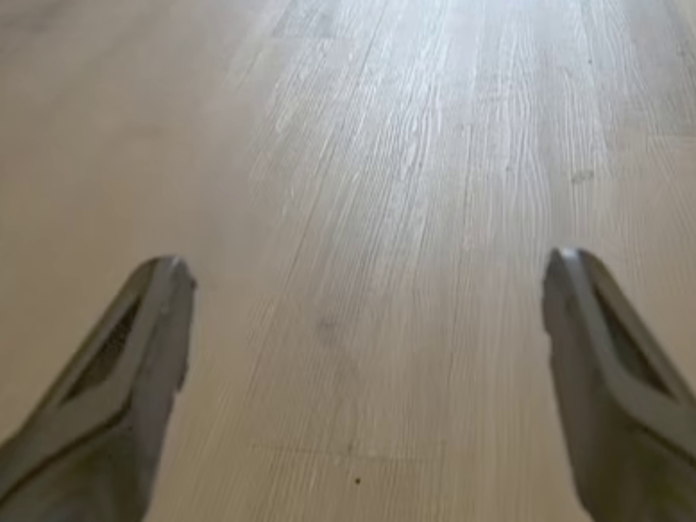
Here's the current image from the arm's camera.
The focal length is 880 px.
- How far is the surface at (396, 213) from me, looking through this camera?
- 1.065 m.
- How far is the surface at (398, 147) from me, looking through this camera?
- 1.193 m.
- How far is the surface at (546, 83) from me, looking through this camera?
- 1.324 m.
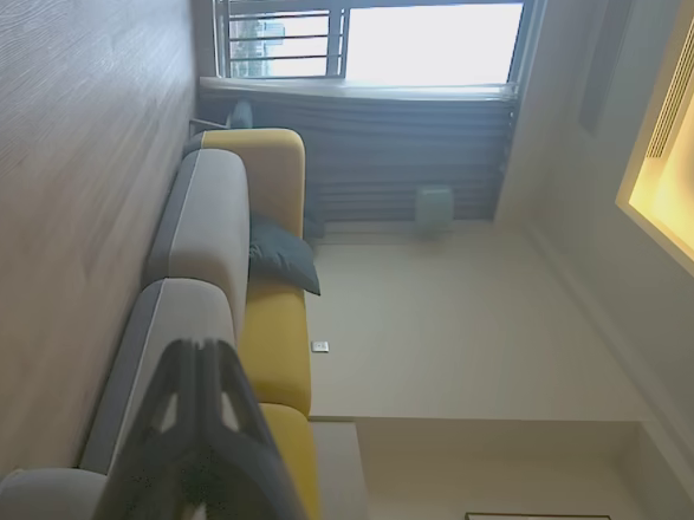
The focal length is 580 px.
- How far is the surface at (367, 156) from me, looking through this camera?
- 4.075 m.
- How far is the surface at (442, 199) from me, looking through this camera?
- 4.090 m.
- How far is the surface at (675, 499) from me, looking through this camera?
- 2.709 m.
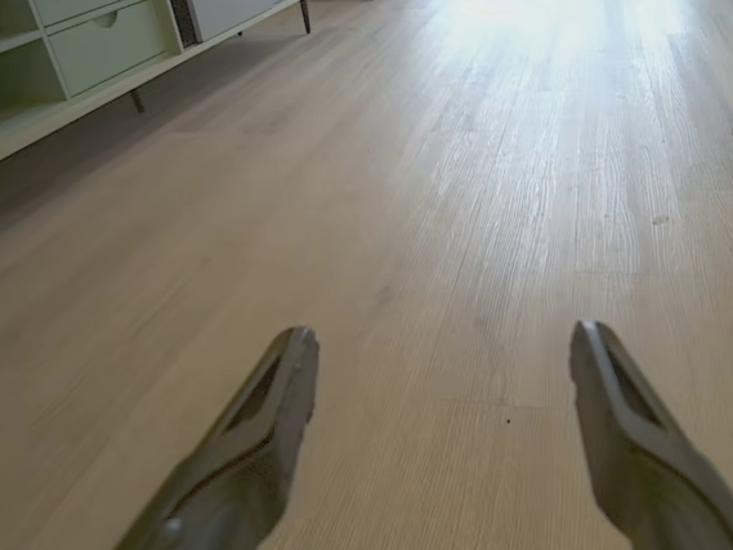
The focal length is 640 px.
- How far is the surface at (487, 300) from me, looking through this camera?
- 0.952 m.
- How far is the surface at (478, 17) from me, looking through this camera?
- 2.510 m.
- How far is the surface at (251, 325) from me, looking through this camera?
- 0.996 m.
